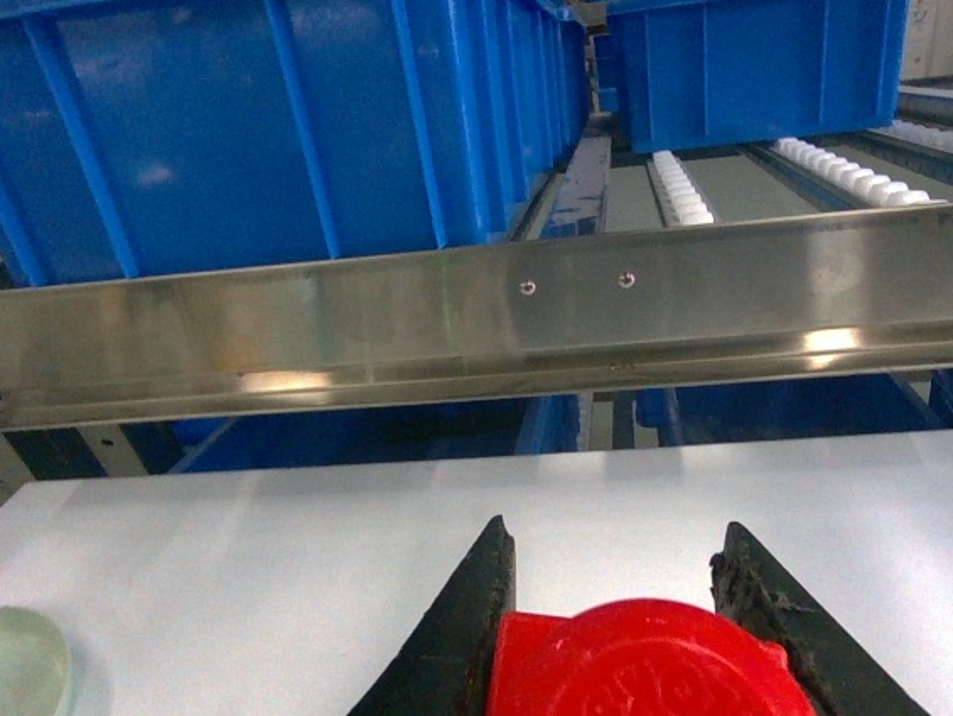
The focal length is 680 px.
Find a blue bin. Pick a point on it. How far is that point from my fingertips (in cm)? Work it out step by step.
Where the fingertips would meet: at (608, 542), depth: about 10.1 cm
Blue bin: at (788, 56), depth: about 76.4 cm
Forward = object depth - fingertip depth = 76.4 - 10.1 = 66.3 cm
Right of the fingertips: about 26.5 cm
Down from the fingertips: about -40.5 cm
Straight-line distance = sqrt(forward^2 + right^2 + down^2) = sqrt(66.3^2 + 26.5^2 + (-40.5)^2) = 82.1 cm
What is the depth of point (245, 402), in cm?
44.7
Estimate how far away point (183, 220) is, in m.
0.384
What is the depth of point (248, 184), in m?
0.369
